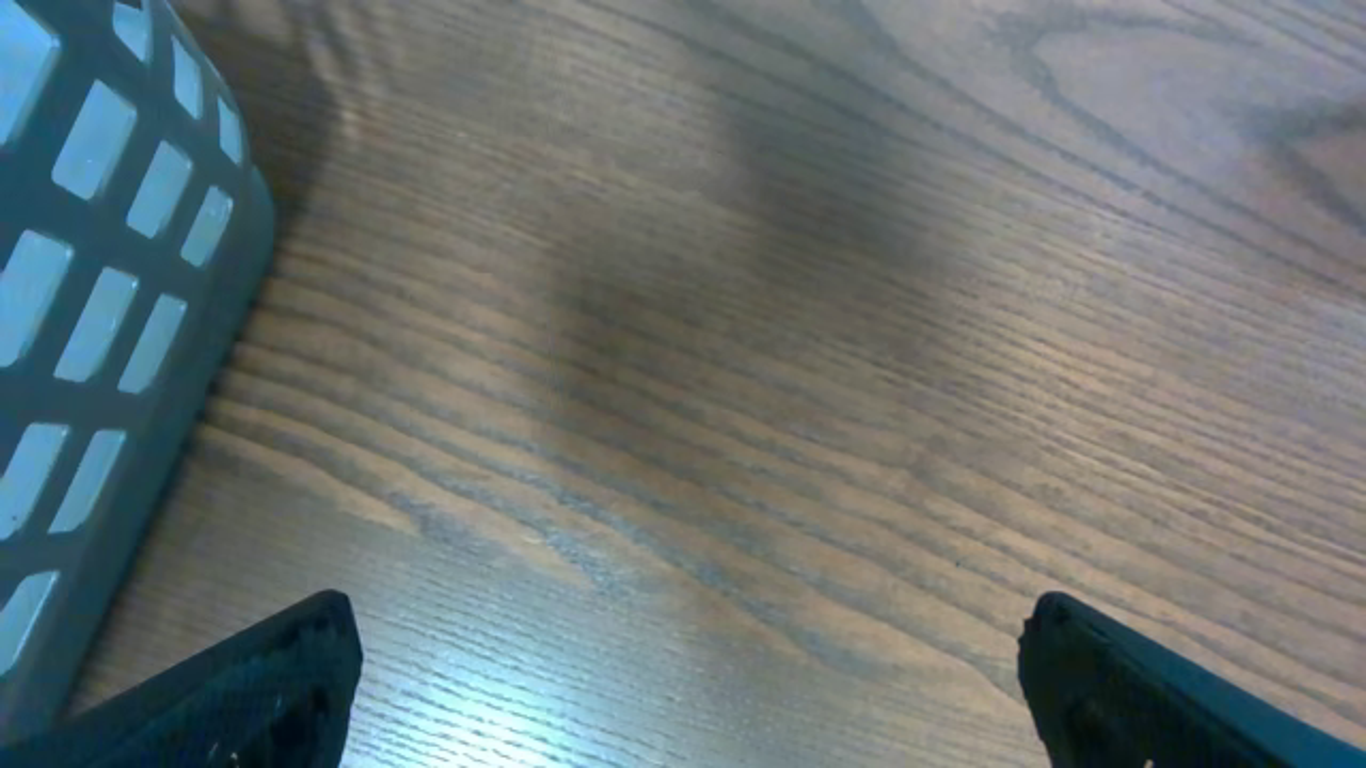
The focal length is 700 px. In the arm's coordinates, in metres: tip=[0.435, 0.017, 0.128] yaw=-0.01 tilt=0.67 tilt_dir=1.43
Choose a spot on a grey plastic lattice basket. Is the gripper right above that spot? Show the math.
Grey plastic lattice basket: at (135, 199)
Where the gripper would land: (639, 569)
Offset right in the image: about -0.120 m
Offset up in the image: about 0.085 m
Image right, in the arm's axes = (cos(yaw), sin(yaw)) = (cos(-0.01), sin(-0.01)) = (1.000, -0.010)
Image up, in the arm's axes = (-sin(yaw), cos(yaw)) = (0.010, 1.000)
Move = offset right * image right + offset up * image up = -0.120 * (1.000, -0.010) + 0.085 * (0.010, 1.000) = (-0.119, 0.086) m
New position = tip + move = (0.435, 0.017) + (-0.119, 0.086) = (0.316, 0.103) m
Distance to move = sqrt((-0.119)^2 + 0.086^2) = 0.147 m
Lined up (within 0.02 m)? 0.147 >= 0.02, so no
